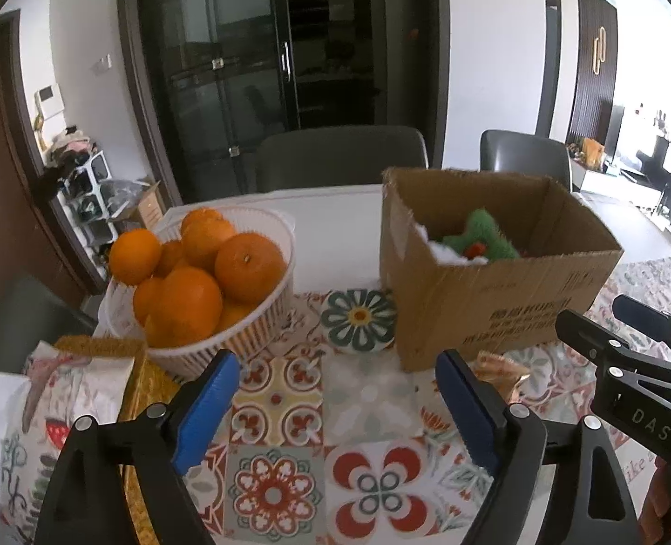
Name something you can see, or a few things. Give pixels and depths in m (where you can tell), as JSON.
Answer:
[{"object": "open cardboard box", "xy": [503, 304], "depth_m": 0.201}, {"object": "green plush toy", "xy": [480, 238], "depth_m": 0.274}, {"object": "floral cloth bag", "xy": [51, 407]}]

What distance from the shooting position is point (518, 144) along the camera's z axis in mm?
599

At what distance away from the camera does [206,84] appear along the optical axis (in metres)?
1.097

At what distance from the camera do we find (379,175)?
1.885ft

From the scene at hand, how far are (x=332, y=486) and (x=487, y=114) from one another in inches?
62.70

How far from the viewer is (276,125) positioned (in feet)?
4.245

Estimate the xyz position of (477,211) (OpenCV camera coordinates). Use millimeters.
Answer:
(153, -67, 279)

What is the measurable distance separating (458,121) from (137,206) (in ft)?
5.536

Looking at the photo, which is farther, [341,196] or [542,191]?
[341,196]

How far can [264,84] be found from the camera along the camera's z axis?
1136 millimetres

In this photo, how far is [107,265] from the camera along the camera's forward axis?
55.50 inches

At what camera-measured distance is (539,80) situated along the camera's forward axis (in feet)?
3.198

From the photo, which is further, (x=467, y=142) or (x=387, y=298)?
(x=467, y=142)

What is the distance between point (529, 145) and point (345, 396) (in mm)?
785

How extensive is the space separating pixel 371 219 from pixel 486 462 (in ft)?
1.464

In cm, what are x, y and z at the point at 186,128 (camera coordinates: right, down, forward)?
(-79.9, -77.4, 124.1)

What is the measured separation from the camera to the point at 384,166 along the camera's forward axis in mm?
568

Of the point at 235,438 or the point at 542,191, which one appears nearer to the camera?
the point at 235,438
